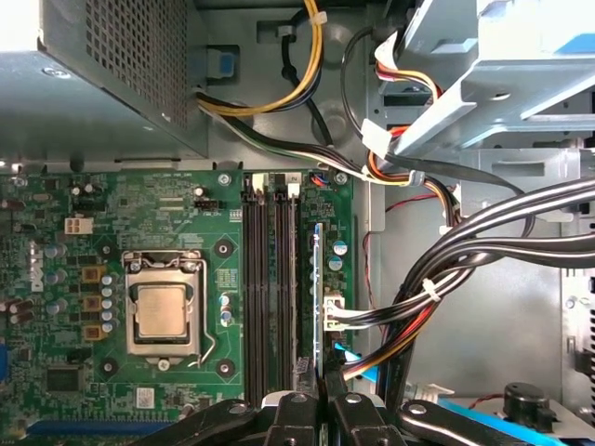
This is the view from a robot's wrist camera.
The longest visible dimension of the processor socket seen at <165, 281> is 67 millimetres.
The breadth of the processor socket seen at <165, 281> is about 47 millimetres.
